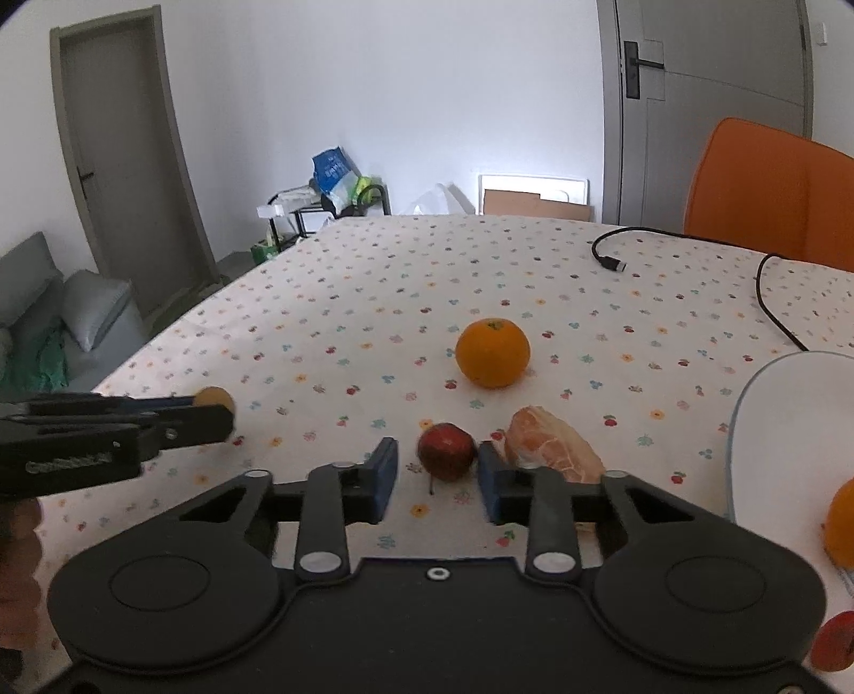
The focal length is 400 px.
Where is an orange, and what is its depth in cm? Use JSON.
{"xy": [491, 352], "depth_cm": 20.3}
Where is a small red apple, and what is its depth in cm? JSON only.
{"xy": [445, 451], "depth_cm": 15.9}
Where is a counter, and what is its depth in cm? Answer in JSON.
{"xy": [373, 278], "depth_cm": 34.8}
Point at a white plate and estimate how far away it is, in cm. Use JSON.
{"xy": [769, 405], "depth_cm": 13.5}
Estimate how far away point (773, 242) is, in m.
0.43
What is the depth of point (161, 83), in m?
1.58
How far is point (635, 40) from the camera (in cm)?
98.0
